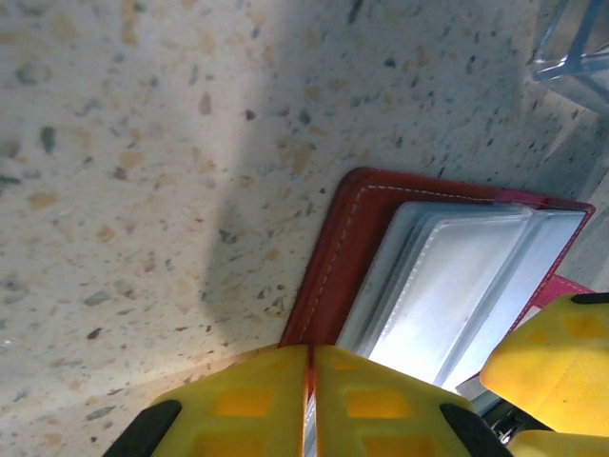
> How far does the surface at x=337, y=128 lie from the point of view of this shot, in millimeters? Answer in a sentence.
I'd say 66 mm.
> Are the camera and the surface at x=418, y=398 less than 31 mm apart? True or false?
false
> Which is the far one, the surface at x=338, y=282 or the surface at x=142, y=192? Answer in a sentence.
The surface at x=338, y=282 lies farther out.
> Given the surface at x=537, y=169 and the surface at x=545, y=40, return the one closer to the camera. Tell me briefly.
Looks like the surface at x=545, y=40.
